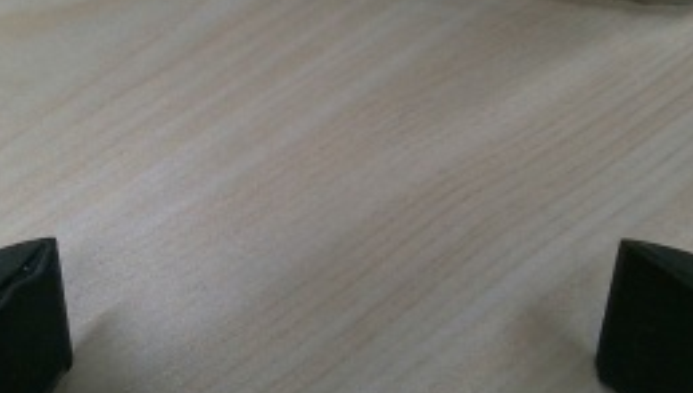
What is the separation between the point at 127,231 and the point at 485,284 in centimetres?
6.7

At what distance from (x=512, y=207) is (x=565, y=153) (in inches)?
0.71

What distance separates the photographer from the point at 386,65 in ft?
0.433

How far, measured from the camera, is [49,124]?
116 millimetres

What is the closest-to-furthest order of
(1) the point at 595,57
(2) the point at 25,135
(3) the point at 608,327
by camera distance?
(3) the point at 608,327, (2) the point at 25,135, (1) the point at 595,57

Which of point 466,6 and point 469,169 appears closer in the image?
point 469,169

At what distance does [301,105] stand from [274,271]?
38 millimetres

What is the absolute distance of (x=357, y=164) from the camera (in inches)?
4.65

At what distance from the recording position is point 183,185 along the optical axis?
11.2cm

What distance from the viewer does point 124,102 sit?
0.396ft

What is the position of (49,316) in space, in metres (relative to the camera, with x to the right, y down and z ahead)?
(-0.041, 0.017, 0.076)

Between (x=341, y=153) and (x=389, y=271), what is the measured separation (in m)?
0.027

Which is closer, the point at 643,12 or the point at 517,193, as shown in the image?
the point at 517,193

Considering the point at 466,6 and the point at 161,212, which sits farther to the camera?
the point at 466,6

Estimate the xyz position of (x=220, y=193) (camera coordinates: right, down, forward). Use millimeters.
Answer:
(-25, 0, 112)

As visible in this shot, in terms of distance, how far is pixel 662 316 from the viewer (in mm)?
80

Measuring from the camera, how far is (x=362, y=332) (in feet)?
0.330

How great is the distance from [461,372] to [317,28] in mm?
82

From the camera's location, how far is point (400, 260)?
10.8 centimetres

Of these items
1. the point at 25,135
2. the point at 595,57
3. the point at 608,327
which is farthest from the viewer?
the point at 595,57

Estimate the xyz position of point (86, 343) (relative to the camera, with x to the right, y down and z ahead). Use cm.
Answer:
(-4.5, 2.5, 9.5)

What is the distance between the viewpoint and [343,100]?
126 mm
